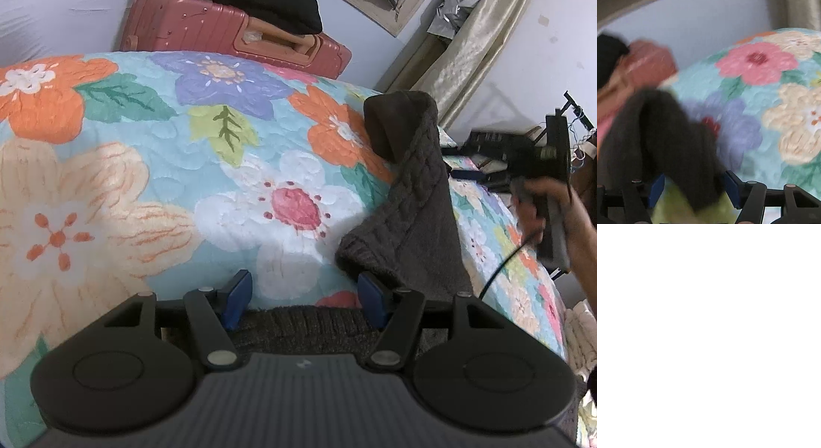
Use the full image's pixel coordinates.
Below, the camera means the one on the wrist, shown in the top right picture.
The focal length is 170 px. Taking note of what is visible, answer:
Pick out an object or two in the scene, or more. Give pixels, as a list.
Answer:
- garment (656, 136)

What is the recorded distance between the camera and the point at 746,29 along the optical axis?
0.843 metres

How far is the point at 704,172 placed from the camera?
136 mm

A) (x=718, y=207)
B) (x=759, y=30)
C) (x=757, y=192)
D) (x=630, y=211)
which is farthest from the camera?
(x=759, y=30)

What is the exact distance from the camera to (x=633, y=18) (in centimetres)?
53.2

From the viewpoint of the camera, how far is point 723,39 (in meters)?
0.802

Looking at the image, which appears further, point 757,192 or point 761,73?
point 761,73

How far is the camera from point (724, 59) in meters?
0.366

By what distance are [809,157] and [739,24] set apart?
799mm

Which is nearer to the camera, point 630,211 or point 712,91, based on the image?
point 630,211

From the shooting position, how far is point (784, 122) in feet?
0.733

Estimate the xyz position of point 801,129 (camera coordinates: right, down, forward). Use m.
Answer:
(0.123, 0.020, 0.209)

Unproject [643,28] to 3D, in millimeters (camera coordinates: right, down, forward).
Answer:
(-236, -322, 575)

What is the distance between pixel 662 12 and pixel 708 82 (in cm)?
45.8

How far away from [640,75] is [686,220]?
0.333 meters

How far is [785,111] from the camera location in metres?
0.235

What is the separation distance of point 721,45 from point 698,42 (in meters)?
0.128

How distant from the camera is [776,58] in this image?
32.6 centimetres
